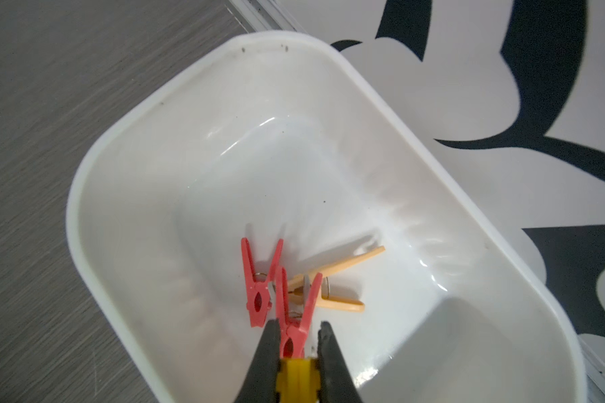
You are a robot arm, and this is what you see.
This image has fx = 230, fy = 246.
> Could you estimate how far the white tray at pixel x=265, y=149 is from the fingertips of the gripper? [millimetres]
122
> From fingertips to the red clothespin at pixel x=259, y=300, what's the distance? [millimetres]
70
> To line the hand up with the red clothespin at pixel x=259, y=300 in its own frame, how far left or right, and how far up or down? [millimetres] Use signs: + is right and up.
[-34, -37]
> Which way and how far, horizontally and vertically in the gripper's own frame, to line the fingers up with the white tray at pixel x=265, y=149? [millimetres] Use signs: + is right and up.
[-33, 46]
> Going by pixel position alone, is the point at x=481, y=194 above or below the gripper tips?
above
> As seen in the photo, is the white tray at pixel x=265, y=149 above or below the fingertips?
above
